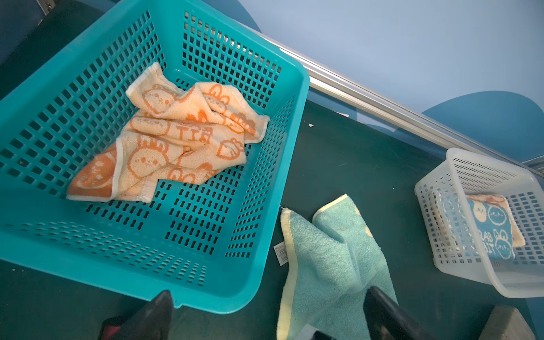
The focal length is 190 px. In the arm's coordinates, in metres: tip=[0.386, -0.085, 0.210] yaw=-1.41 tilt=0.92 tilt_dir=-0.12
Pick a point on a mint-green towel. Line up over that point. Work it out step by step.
Mint-green towel: pixel (337, 260)
Where the gripper would land: (228, 284)
Offset right in the image: about 0.194 m
Offset up in the image: about 0.026 m
Image right, in the arm's axes = (cos(yaw), sin(yaw)) = (cos(-1.41), sin(-1.41)) = (0.160, -0.987)
Image up, in the arm's axes = (-sin(yaw), cos(yaw)) = (0.987, 0.160)
Move = offset right * image right + offset up * image up = 0.194 * (0.160, -0.987) + 0.026 * (0.987, 0.160) = (0.057, -0.187) m
New position = tip + move = (0.386, -0.085) + (0.057, -0.187) = (0.443, -0.272) m
Distance to move = sqrt(0.057^2 + (-0.187)^2) = 0.195 m
Lined up before moving (within 0.02 m)? 0.195 >= 0.02, so no
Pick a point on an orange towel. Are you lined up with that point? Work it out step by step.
Orange towel: pixel (187, 132)
Where the gripper would land: (228, 284)
Offset right in the image: about -0.067 m
Offset up in the image: about 0.185 m
Image right, in the arm's axes = (cos(yaw), sin(yaw)) = (cos(-1.41), sin(-1.41)) = (0.160, -0.987)
Image up, in the arm's axes = (-sin(yaw), cos(yaw)) = (0.987, 0.160)
Move = offset right * image right + offset up * image up = -0.067 * (0.160, -0.987) + 0.185 * (0.987, 0.160) = (0.172, 0.096) m
New position = tip + move = (0.386, -0.085) + (0.172, 0.096) = (0.558, 0.011) m
Distance to move = sqrt(0.172^2 + 0.096^2) = 0.197 m
Lined up (within 0.02 m)? 0.197 >= 0.02, so no
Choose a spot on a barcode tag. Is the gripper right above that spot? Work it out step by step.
Barcode tag: pixel (280, 247)
Where the gripper would land: (228, 284)
Offset right in the image: about 0.092 m
Offset up in the image: about 0.045 m
Image right, in the arm's axes = (cos(yaw), sin(yaw)) = (cos(-1.41), sin(-1.41)) = (0.160, -0.987)
Image up, in the arm's axes = (-sin(yaw), cos(yaw)) = (0.987, 0.160)
Move = offset right * image right + offset up * image up = 0.092 * (0.160, -0.987) + 0.045 * (0.987, 0.160) = (0.059, -0.084) m
New position = tip + move = (0.386, -0.085) + (0.059, -0.084) = (0.445, -0.169) m
Distance to move = sqrt(0.059^2 + (-0.084)^2) = 0.103 m
Lined up (within 0.02 m)? 0.103 >= 0.02, so no
